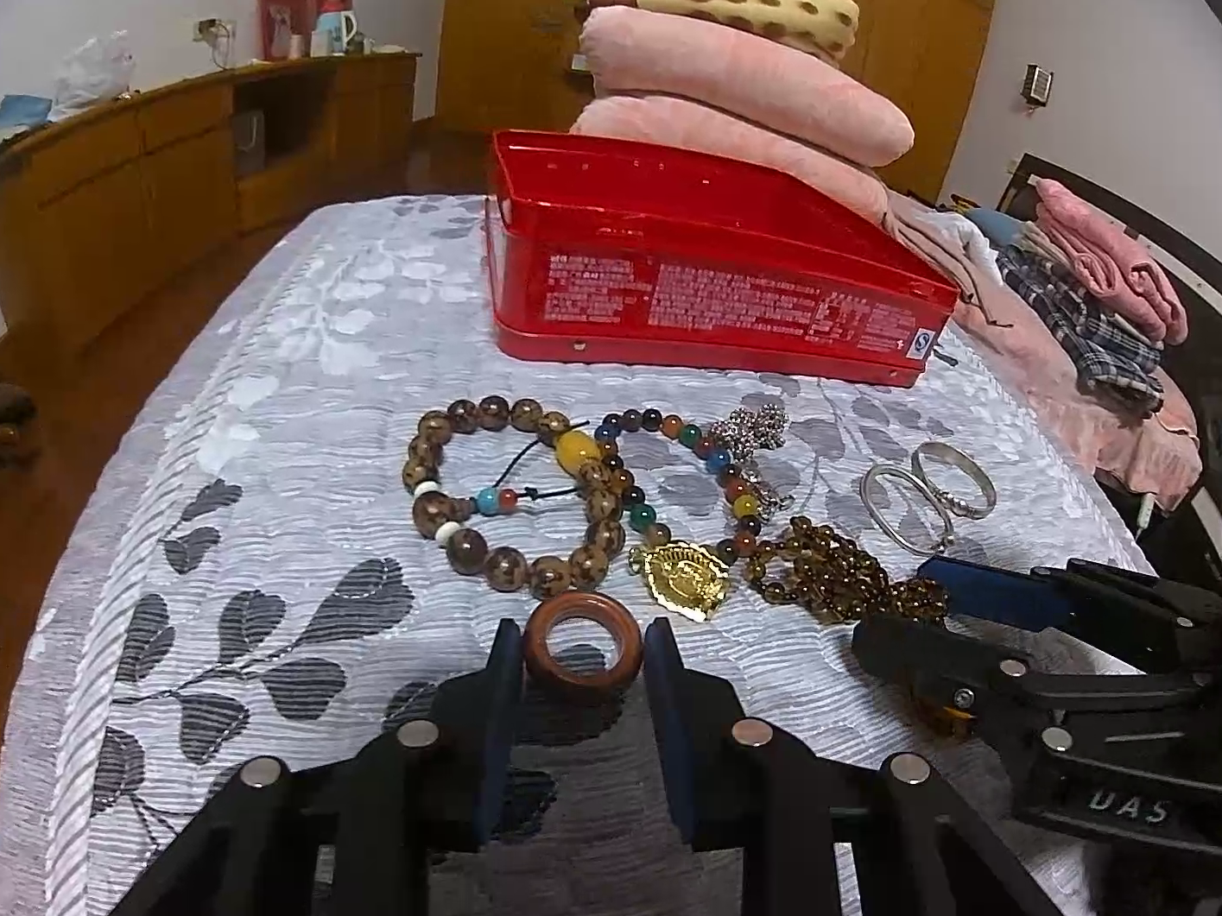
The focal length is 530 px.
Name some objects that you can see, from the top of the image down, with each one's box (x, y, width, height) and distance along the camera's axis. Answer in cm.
pink folded blanket: [579, 6, 336, 161], 67.8 cm
pink folded blanket: [572, 95, 323, 139], 76.9 cm
red metal box: [486, 131, 472, 256], 18.4 cm
silver chain: [708, 403, 84, 116], 20.0 cm
colorful bead bracelet: [593, 408, 169, 157], 18.8 cm
brown bead necklace: [744, 515, 203, 107], 15.1 cm
gold pendant: [629, 541, 100, 81], 14.3 cm

